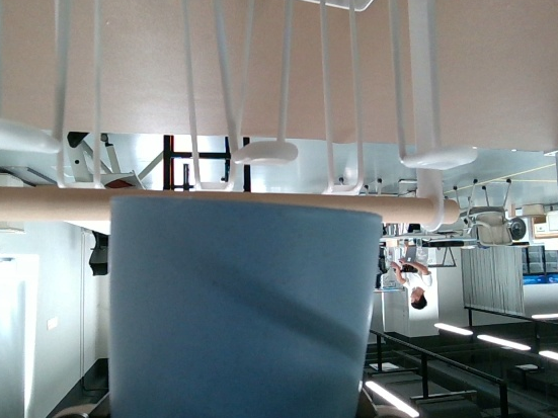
- the cup seen at (240, 328) z distance from camera: 88 mm
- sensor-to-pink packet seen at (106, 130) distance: pink packet not found
